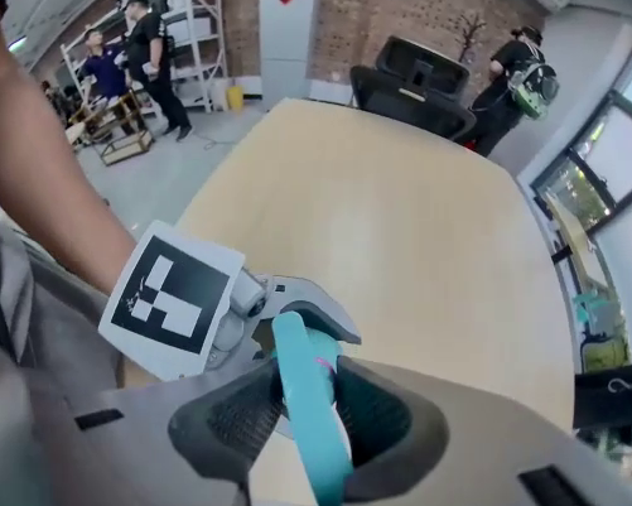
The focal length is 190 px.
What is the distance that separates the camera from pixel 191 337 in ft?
0.302

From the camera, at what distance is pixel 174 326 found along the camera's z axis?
0.089m

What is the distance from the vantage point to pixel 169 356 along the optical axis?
0.084m

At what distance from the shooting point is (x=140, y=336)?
80 millimetres

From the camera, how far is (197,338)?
93mm

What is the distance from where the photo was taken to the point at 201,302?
0.329ft

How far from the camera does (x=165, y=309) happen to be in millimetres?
89

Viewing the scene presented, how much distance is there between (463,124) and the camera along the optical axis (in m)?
0.527
